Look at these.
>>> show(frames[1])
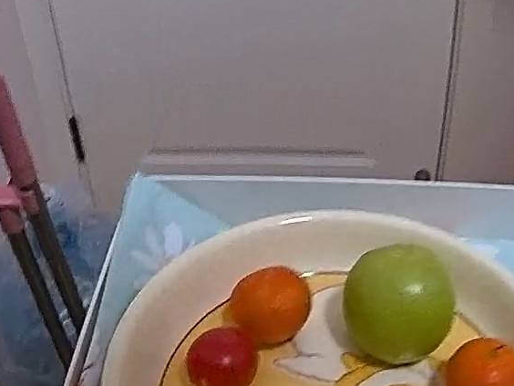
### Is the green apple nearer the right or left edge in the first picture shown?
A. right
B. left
A

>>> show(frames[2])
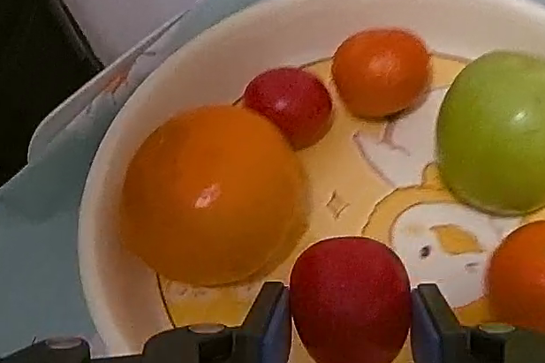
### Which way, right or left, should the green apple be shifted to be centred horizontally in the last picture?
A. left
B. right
A

